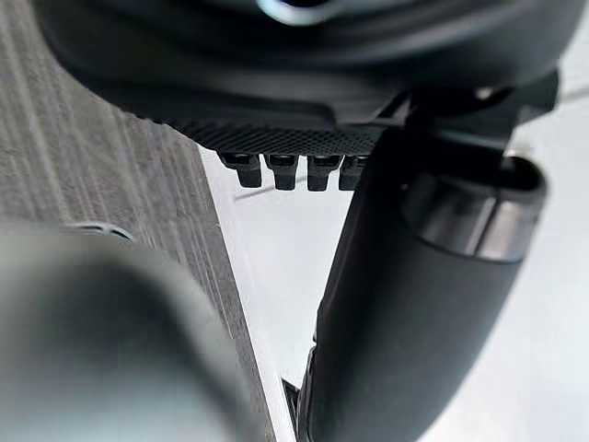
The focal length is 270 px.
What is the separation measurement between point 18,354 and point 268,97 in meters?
0.107

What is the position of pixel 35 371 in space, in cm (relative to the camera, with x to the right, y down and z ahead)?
(-8.0, 4.1, 7.8)

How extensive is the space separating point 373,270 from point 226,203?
587 millimetres

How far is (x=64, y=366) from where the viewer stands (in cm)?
8.4

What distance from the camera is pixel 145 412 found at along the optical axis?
0.334 feet

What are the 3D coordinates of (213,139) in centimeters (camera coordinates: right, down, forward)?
(-2.7, -2.7, 7.9)

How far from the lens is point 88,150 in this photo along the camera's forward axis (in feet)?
1.653

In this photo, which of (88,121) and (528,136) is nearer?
(528,136)

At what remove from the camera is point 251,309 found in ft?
2.167

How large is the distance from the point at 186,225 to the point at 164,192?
81 mm

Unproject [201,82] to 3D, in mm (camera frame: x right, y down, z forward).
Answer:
(-18, -26, 47)

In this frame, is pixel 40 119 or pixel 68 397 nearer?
pixel 68 397

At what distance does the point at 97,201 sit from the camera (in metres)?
0.512

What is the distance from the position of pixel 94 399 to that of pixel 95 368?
1.2 centimetres

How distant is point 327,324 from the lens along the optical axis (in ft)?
0.217

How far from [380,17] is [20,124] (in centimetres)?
65.2

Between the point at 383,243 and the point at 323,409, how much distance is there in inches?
1.95

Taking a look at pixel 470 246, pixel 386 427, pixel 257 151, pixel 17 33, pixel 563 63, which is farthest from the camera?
pixel 17 33

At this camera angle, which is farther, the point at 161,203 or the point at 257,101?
the point at 161,203

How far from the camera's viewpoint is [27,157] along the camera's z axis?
17.78 inches

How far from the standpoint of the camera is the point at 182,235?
0.609 metres

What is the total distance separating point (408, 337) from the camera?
53 millimetres

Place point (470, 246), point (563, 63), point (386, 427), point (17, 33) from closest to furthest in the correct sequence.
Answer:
point (470, 246)
point (386, 427)
point (563, 63)
point (17, 33)
